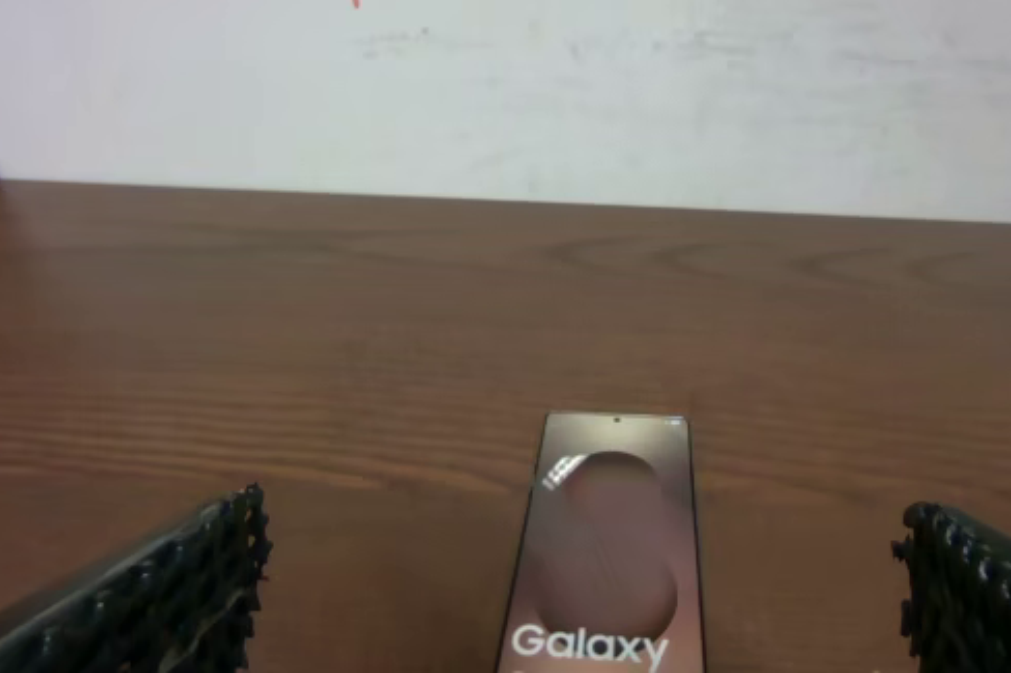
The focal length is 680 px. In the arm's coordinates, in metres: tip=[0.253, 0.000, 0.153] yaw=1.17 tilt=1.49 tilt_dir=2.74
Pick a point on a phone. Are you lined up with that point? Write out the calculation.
Phone: pixel (605, 578)
Spot straight below the gripper: below the picture
Offset right in the picture ~ 0.011 m
Offset up in the picture ~ 0.113 m
Picture right, in the arm's axes = (cos(yaw), sin(yaw)) = (cos(1.17), sin(1.17)) = (0.390, 0.921)
Picture up, in the arm's axes = (-sin(yaw), cos(yaw)) = (-0.921, 0.390)
Move = offset right * picture right + offset up * picture up = 0.011 * (0.390, 0.921) + 0.113 * (-0.921, 0.390) = (-0.100, 0.054) m
New position = tip + move = (0.253, 0.000) + (-0.100, 0.054) = (0.153, 0.054) m
Length of the move = sqrt((-0.100)**2 + 0.054**2) = 0.114 m
Lined up (within 0.02 m)? 0.114 >= 0.02, so no
